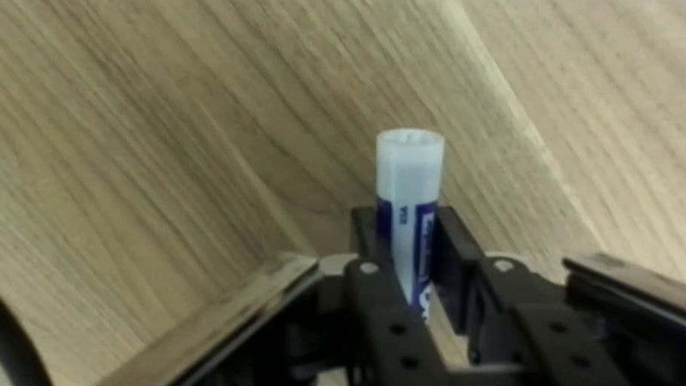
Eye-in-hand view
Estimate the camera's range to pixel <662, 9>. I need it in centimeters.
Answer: 20 cm.
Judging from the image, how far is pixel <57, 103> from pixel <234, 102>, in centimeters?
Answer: 8 cm.
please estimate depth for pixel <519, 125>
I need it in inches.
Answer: 9 in.
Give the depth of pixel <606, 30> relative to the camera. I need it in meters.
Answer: 0.21 m.
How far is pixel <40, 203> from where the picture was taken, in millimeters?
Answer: 256 mm.
